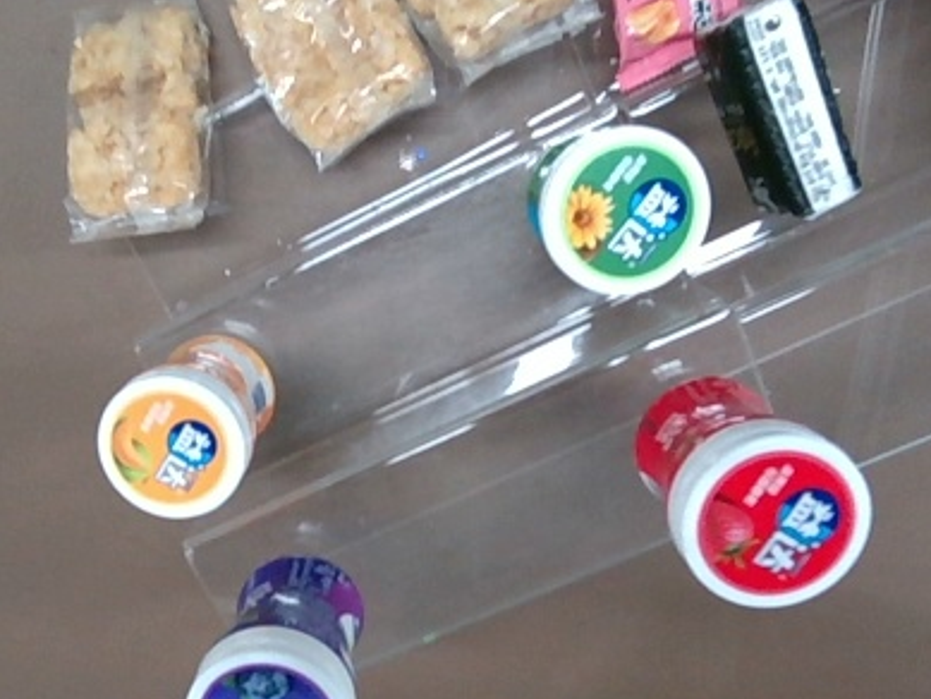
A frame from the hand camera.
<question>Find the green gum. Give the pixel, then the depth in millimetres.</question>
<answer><621, 209>, 302 millimeters</answer>
